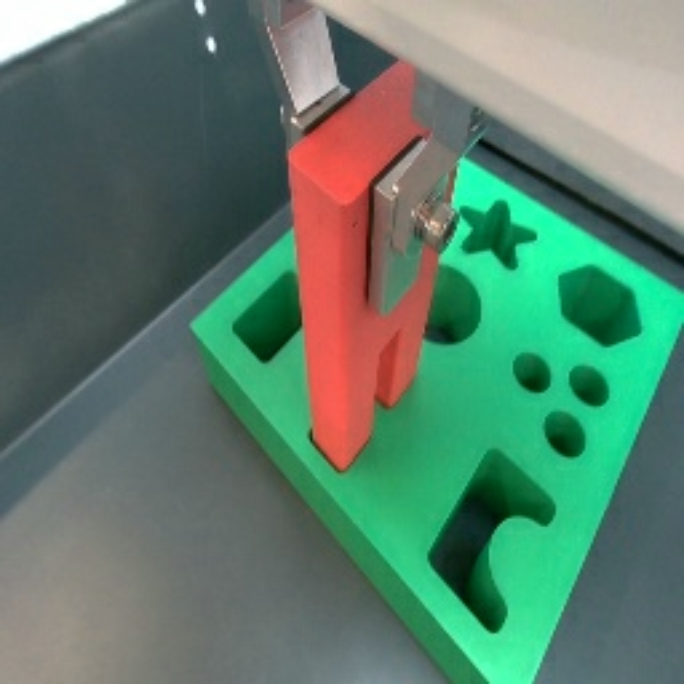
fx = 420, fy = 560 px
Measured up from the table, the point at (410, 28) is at 21.3 centimeters.
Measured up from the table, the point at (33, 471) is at 0.0 centimeters.
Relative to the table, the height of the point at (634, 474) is 0.0 centimeters.
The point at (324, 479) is 4.9 centimeters above the table.
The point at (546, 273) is 4.9 centimeters above the table.
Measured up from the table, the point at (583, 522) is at 4.9 centimeters.
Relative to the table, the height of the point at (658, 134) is 21.5 centimeters.
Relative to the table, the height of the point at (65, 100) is 12.2 centimeters.
